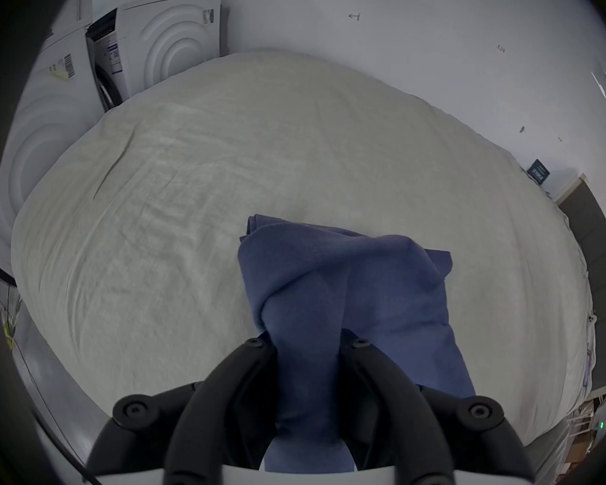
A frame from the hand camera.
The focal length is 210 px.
Q: Okay, point 423,97 versus point 145,343: which one's closer to the camera? Reply in plain English.
A: Comparing point 423,97 with point 145,343, the nearer to the camera is point 145,343.
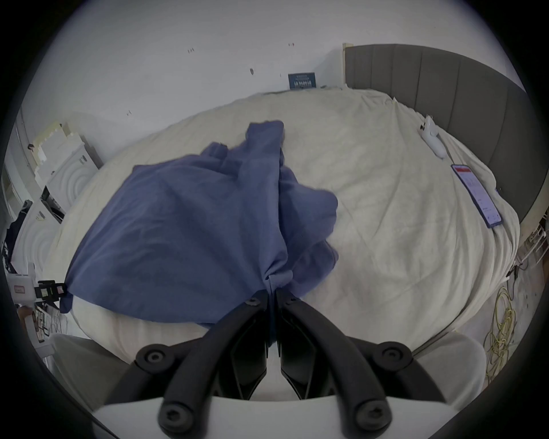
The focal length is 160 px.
Q: Okay, point 303,244 versus point 197,246: which one's closer to the camera? Reply in plain English.
A: Comparing point 303,244 with point 197,246, the nearer to the camera is point 303,244.
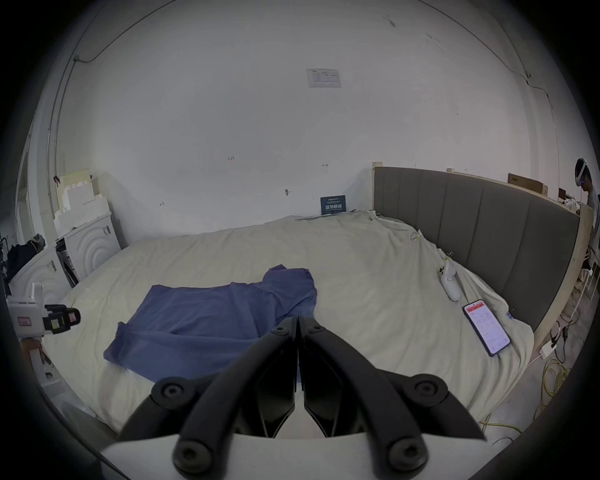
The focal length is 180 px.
Q: Okay, point 365,249 versus point 411,133: which one's closer to the camera? Reply in plain English.
A: Comparing point 365,249 with point 411,133, the nearer to the camera is point 365,249.
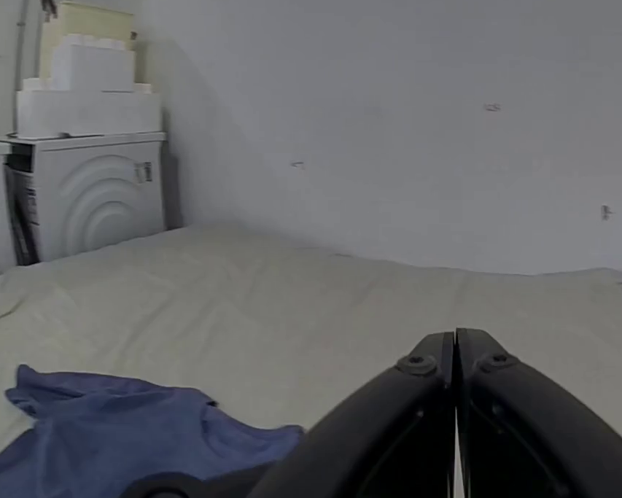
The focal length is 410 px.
Q: Okay, point 476,100 versus point 119,132: which one's closer to the camera? Reply in plain English.
A: Comparing point 476,100 with point 119,132, the nearer to the camera is point 476,100.
